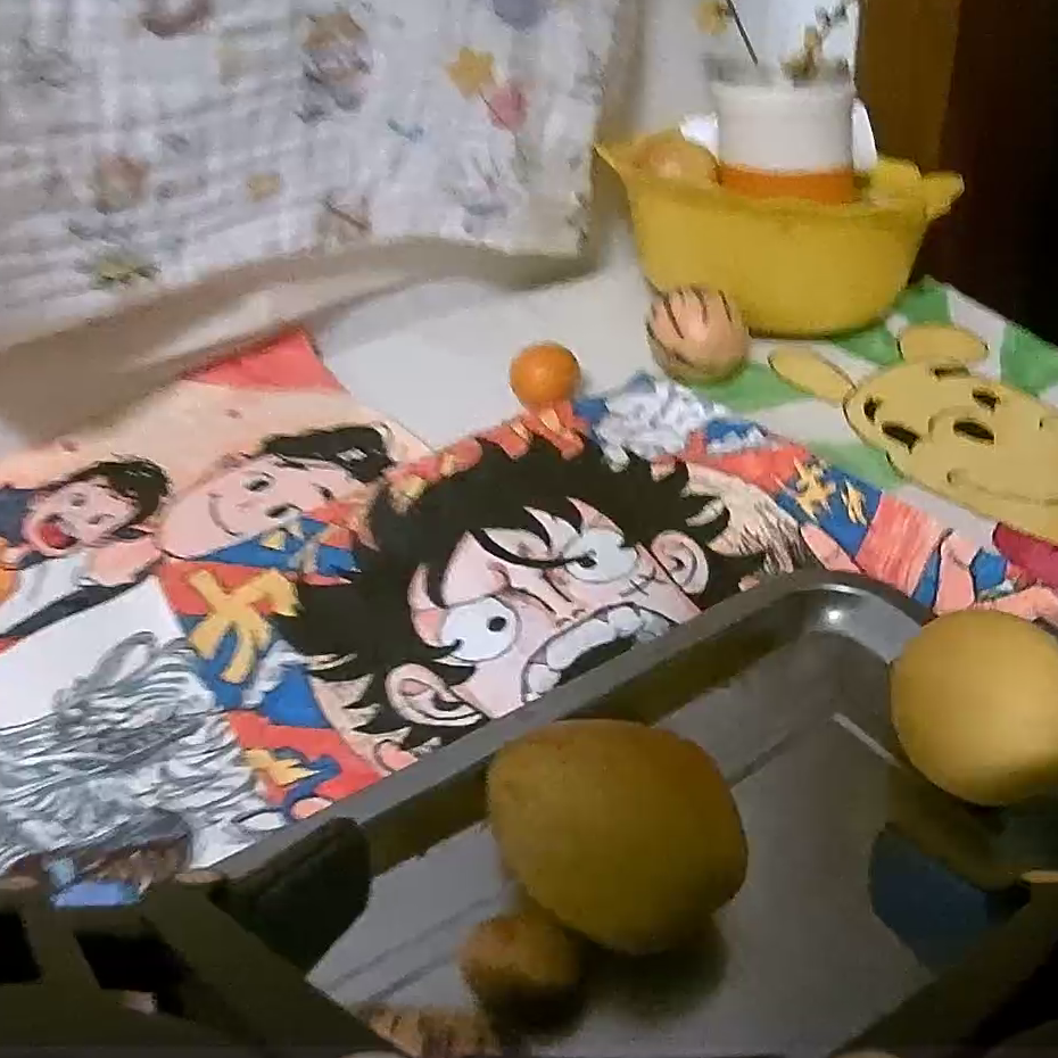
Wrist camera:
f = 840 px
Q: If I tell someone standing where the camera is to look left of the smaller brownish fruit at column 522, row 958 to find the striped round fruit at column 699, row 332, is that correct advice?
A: No.
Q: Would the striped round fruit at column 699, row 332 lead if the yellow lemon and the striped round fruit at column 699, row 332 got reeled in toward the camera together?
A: No.
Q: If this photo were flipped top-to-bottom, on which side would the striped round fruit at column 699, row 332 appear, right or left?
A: Right.
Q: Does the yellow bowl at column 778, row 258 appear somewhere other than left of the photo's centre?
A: Yes.
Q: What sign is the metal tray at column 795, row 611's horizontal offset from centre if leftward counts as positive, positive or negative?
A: Negative.
